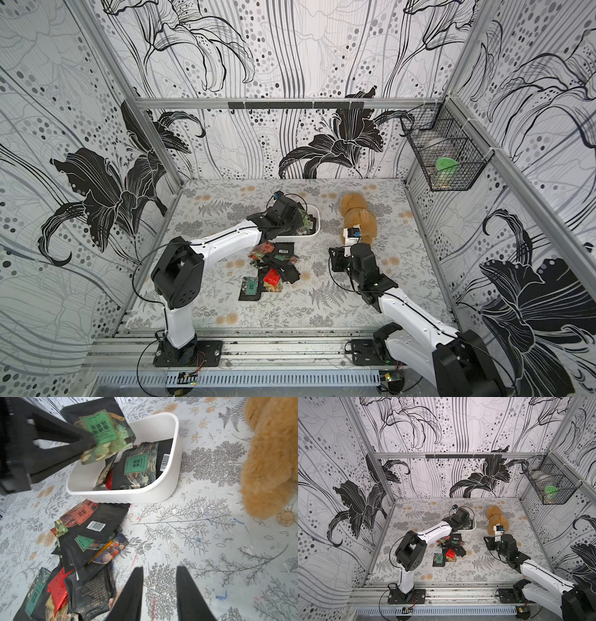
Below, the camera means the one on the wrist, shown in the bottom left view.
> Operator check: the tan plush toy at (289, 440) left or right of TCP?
Right
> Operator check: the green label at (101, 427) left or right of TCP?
Left
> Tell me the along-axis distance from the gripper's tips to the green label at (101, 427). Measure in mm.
Around 158 millimeters
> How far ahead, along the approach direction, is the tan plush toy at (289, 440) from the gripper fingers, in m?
Around 0.053 meters
